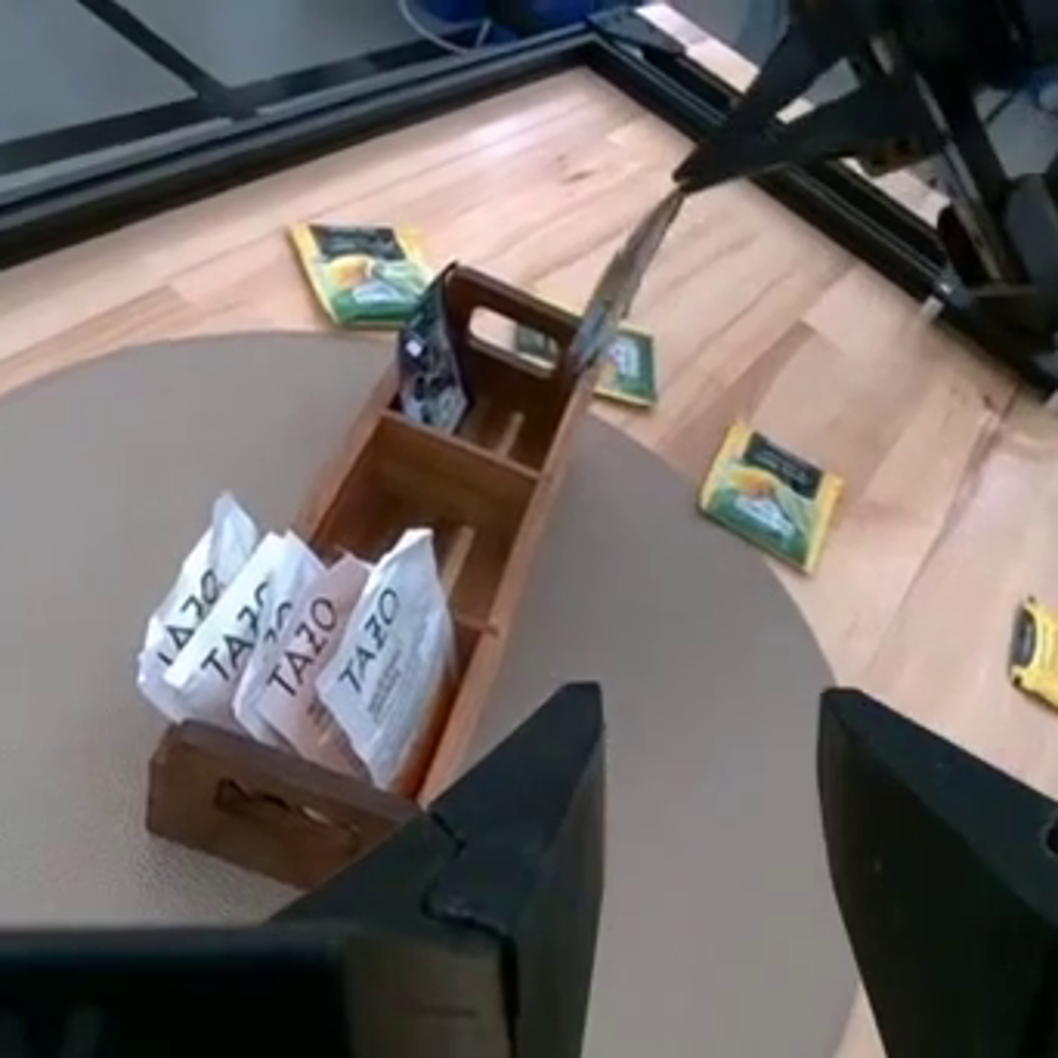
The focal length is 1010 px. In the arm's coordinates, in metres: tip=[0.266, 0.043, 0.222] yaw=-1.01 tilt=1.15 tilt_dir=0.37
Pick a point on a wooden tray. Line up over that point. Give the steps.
Wooden tray: pixel (255, 805)
Going straight down, the gripper lands: below the picture
Error right in the picture ≈ -0.043 m
Error up in the picture ≈ 0.080 m
Picture right, in the arm's axes = (cos(yaw), sin(yaw)) = (cos(-1.01), sin(-1.01)) = (0.532, -0.847)
Picture up, in the arm's axes = (-sin(yaw), cos(yaw)) = (0.847, 0.532)
Move = error right × picture right + error up × picture up = -0.043 × (0.532, -0.847) + 0.080 × (0.847, 0.532) = (0.045, 0.079) m
Goal = tip + move = (0.266, 0.043) + (0.045, 0.079) = (0.311, 0.122) m
Distance to move = √(0.045² + 0.079²) = 0.091 m
Lined up before moving (within 0.02 m)? 0.091 ≥ 0.02, so no
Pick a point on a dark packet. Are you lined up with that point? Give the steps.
Dark packet: pixel (434, 391)
Going straight down, the gripper lands: below the picture
Error right in the picture ≈ -0.021 m
Error up in the picture ≈ 0.264 m
Picture right, in the arm's axes = (cos(yaw), sin(yaw)) = (cos(-1.01), sin(-1.01)) = (0.532, -0.847)
Picture up, in the arm's axes = (-sin(yaw), cos(yaw)) = (0.847, 0.532)
Move = error right × picture right + error up × picture up = -0.021 × (0.532, -0.847) + 0.264 × (0.847, 0.532) = (0.212, 0.158) m
Goal = tip + move = (0.266, 0.043) + (0.212, 0.158) = (0.478, 0.201) m
Distance to move = √(0.212² + 0.158²) = 0.264 m
Lined up (within 0.02 m)? 0.264 ≥ 0.02, so no
